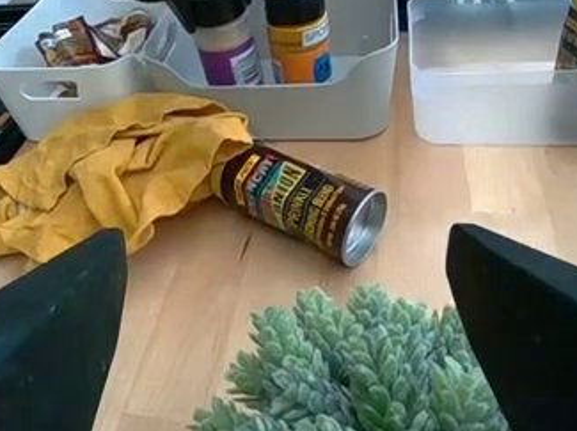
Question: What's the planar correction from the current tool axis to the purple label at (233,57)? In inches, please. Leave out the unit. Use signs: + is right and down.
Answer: (-0.3, 1.3)

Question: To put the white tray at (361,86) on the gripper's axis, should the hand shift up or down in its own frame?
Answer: down

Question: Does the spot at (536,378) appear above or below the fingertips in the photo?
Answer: below

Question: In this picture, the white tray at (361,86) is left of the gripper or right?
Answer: right

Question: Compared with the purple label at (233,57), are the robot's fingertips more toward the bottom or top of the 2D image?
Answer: bottom

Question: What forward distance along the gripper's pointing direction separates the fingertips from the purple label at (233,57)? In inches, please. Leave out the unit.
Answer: 14.1

